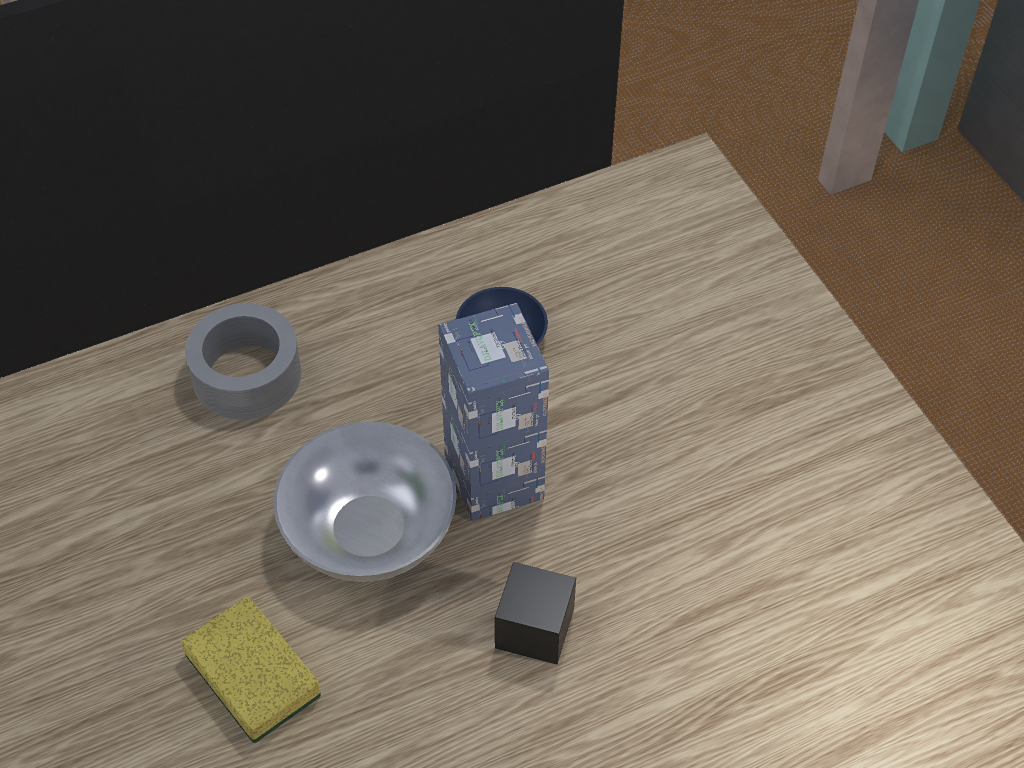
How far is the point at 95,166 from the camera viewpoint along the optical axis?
5.759 ft

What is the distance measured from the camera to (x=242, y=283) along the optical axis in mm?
2004

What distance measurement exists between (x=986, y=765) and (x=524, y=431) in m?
0.489

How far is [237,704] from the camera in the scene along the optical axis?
1.366 metres

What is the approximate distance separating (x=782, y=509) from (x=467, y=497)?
300 mm

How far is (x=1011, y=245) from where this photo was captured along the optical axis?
2.989m

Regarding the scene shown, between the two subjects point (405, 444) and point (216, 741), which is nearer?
point (216, 741)

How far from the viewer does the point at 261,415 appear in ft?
5.182

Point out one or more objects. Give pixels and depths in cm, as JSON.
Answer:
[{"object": "box", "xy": [494, 410], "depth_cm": 137.8}, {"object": "cube", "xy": [535, 613], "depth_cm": 138.6}]

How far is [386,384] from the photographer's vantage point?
160.5 cm

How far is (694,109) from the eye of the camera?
3202 mm

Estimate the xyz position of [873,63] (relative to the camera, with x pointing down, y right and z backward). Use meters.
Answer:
(-0.563, 0.635, -2.806)

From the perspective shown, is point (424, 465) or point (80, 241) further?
point (80, 241)

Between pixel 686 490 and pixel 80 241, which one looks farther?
pixel 80 241

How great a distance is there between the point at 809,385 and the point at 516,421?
1.182 ft

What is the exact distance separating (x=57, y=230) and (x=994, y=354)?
172.0 centimetres

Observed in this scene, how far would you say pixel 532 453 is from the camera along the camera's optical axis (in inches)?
57.23

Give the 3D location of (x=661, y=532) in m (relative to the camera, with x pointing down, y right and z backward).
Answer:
(0.140, 0.141, -1.503)
